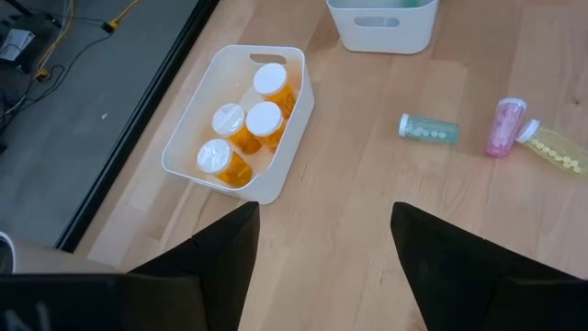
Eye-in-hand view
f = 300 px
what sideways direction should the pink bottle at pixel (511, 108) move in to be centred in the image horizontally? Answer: left
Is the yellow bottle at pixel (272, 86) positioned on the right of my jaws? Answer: nope
